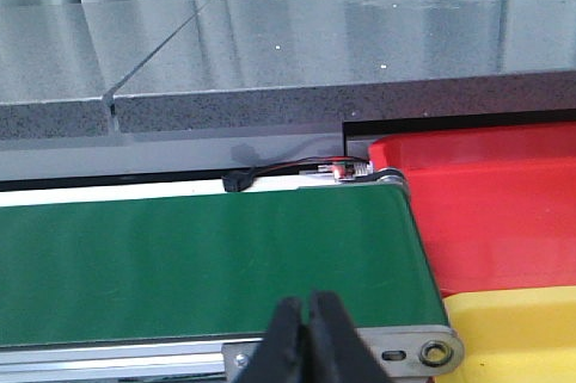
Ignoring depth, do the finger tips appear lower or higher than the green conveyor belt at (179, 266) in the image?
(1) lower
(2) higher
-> (1) lower
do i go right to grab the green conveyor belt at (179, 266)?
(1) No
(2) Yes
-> (1) No
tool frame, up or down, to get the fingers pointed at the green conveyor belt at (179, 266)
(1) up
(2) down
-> (2) down
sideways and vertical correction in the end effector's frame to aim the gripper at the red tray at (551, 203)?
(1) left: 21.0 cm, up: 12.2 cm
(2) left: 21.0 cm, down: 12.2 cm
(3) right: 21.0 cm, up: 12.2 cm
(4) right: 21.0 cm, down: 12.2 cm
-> (4) right: 21.0 cm, down: 12.2 cm
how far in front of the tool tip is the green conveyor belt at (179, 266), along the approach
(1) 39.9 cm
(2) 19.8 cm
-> (2) 19.8 cm
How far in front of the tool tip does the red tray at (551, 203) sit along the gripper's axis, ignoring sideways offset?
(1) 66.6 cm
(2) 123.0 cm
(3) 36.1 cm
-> (3) 36.1 cm
